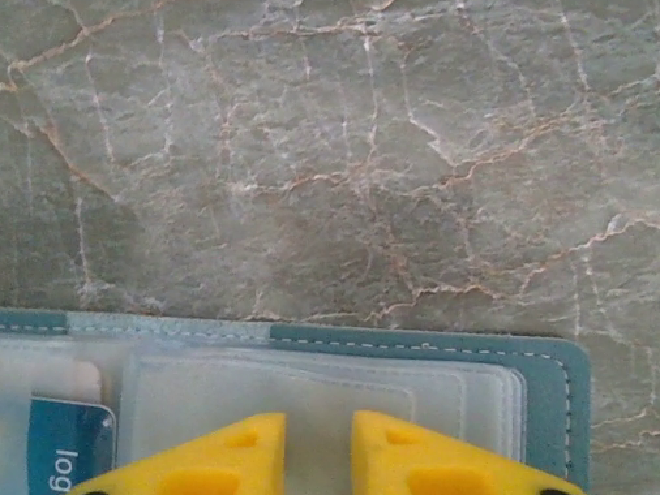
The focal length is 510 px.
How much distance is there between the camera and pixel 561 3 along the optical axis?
9.3 cm

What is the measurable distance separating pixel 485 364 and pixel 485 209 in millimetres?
29

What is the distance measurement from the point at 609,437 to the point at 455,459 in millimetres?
39

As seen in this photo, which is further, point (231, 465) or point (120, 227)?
point (120, 227)

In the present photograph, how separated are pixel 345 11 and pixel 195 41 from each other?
0.031 m

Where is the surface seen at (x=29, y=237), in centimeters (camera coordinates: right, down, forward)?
(-6.4, -0.2, 10.7)

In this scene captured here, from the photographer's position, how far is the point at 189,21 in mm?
102

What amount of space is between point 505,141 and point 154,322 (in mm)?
78

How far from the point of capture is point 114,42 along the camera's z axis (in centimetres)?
10.4

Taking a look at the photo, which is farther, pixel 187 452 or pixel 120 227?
pixel 120 227

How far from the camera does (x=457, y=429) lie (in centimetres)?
9.7

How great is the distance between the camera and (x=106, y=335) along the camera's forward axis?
10.5 cm

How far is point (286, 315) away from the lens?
10.1cm

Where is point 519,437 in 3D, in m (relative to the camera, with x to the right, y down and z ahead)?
(0.035, 0.035, 0.095)

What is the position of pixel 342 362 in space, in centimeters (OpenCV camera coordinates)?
(0.2, 2.2, 9.9)

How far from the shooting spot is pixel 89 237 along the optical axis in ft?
0.347

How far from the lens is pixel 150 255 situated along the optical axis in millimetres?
104

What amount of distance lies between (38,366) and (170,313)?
0.032 metres

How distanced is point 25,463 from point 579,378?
0.112 metres

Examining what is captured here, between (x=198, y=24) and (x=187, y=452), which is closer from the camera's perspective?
(x=187, y=452)

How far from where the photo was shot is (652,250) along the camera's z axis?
0.092 m
